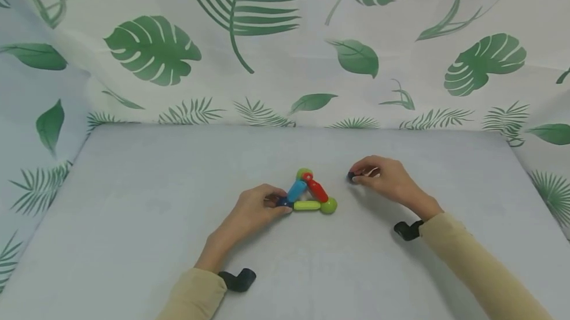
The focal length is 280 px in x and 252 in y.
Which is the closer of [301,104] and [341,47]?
[341,47]

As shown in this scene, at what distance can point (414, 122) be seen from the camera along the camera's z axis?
65.9 cm

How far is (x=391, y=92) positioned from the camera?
548 millimetres

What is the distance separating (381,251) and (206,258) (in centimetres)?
30.8

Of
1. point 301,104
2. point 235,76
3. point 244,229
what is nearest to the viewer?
point 244,229

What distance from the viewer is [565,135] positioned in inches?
21.40

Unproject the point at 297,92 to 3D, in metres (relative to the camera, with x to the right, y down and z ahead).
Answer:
(0.026, -0.153, 0.567)

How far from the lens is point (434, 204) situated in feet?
1.424

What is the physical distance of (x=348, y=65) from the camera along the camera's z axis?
477 mm

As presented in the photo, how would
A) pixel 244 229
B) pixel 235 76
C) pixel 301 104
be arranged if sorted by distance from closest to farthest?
pixel 244 229, pixel 235 76, pixel 301 104

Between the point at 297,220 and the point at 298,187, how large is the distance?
0.258 ft

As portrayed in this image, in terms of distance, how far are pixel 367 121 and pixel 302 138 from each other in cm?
16.3

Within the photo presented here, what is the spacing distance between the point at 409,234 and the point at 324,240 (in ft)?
0.496

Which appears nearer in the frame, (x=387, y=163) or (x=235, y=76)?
(x=387, y=163)

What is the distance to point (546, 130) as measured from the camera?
568 millimetres

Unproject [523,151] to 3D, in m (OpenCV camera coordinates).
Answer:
(0.563, -0.023, 0.622)

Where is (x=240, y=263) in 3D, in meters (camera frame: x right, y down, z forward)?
(-0.077, 0.199, 0.494)

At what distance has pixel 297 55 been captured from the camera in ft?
1.542

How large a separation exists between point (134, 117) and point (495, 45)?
72.5 cm

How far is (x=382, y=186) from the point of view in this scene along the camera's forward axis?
47.3cm

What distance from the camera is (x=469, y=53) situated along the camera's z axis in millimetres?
458

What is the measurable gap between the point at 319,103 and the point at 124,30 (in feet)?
1.210

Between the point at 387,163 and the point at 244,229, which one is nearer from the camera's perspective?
the point at 244,229
